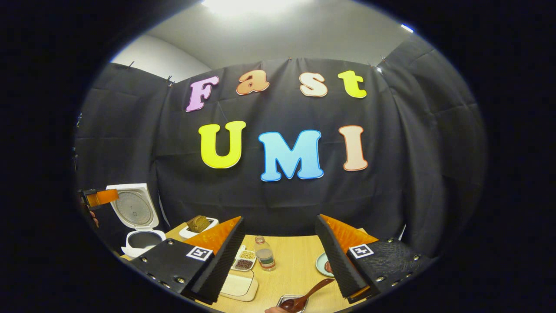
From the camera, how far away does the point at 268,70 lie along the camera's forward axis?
867mm

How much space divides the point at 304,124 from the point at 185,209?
41.67 inches

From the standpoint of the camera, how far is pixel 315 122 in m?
0.812

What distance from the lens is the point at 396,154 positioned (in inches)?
27.18

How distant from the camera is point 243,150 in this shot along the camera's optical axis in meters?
0.830

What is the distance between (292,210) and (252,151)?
45.9 cm

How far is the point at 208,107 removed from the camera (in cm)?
85.7

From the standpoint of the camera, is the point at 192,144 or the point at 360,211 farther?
the point at 192,144

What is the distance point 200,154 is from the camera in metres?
0.832

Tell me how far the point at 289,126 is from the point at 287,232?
0.738 meters

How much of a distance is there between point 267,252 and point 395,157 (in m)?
0.931

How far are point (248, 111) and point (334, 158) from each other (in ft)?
2.052

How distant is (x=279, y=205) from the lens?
2.571 ft

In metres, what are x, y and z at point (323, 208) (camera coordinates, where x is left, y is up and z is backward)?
(-0.255, -0.330, -0.752)

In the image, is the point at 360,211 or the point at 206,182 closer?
the point at 360,211

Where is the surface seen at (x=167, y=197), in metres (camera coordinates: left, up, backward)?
(0.830, -0.321, -0.752)

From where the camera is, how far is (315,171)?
0.785 m

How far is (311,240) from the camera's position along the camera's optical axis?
0.604m

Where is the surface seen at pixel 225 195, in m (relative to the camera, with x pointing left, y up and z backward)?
(0.339, -0.261, -0.812)

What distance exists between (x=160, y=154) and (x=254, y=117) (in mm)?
764
